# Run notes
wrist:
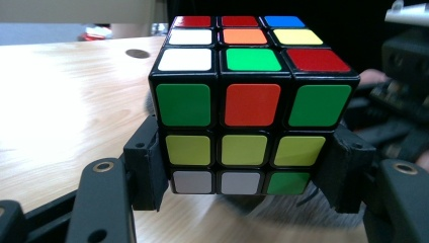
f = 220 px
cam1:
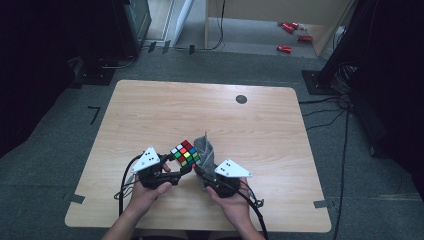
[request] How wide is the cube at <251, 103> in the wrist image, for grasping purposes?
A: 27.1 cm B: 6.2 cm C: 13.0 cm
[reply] B
